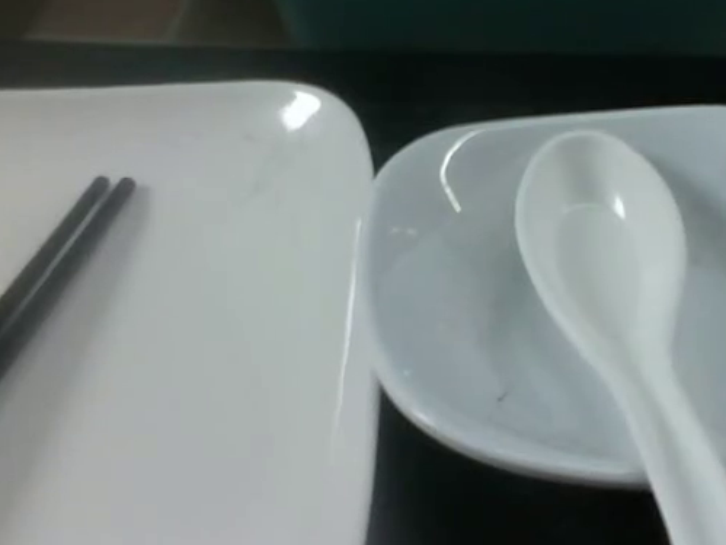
Which one is farther, camera-wise: the point at (60, 539) or the point at (601, 19)?

The point at (601, 19).

Work out how far the spoon @ (608, 257) is from the camera's viewpoint. I need it in cm. Roughly is fine.

32 centimeters.

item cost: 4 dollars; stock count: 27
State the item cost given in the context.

The item cost is 4 dollars.

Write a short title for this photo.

Two Plates with Chopsticks and Spoon

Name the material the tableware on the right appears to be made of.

Glossy ceramic or melamine

depth from camera for the point at (56, 209)
I need it in cm. Roughly is fine.

35 centimeters.

The point at (185, 305) is less than 50 centimeters from camera, true? Reply YES or NO.

YES.

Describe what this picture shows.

Two pale, glossy plates sit side by side on a dark surface, the left one holding a pair of dark chopsticks and the right one a white spoon.

